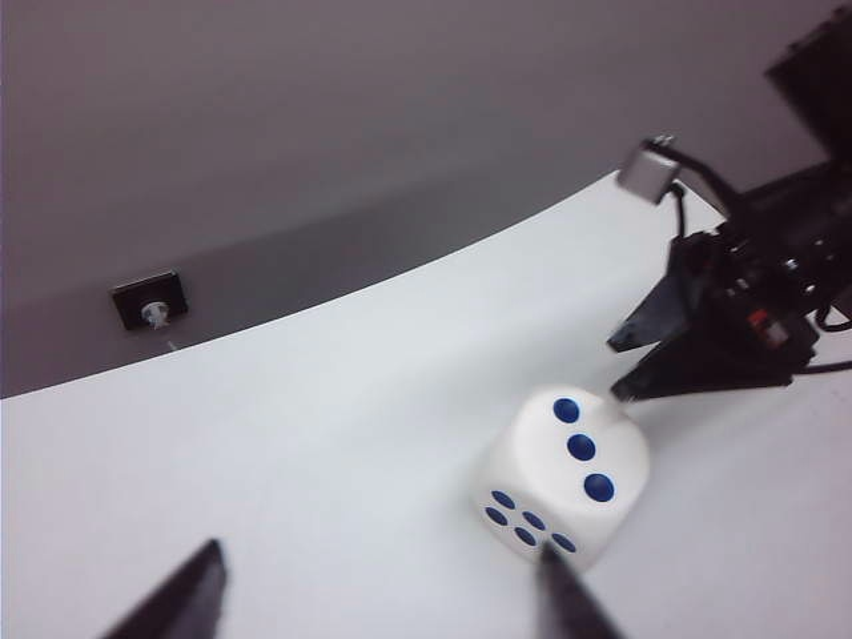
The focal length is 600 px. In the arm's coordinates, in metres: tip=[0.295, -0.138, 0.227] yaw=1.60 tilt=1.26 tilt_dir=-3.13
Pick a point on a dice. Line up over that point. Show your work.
Dice: at (566, 471)
Spot straight below the gripper: below the image
Error right in the image ≈ 0.091 m
Error up in the image ≈ 0.128 m
Image right, in the arm's axes = (cos(yaw), sin(yaw)) = (cos(1.60), sin(1.60)) = (-0.029, 1.000)
Image up, in the arm's axes = (-sin(yaw), cos(yaw)) = (-1.000, -0.029)
Move = error right · image right + error up · image up = 0.091 · (-0.029, 1.000) + 0.128 · (-1.000, -0.029) = (-0.131, 0.087) m
Target = tip + move = (0.295, -0.138) + (-0.131, 0.087) = (0.164, -0.051) m
Length of the move = √((-0.131)² + 0.087²) = 0.157 m
Lined up already (within 0.02 m)? 0.157 ≥ 0.02, so no
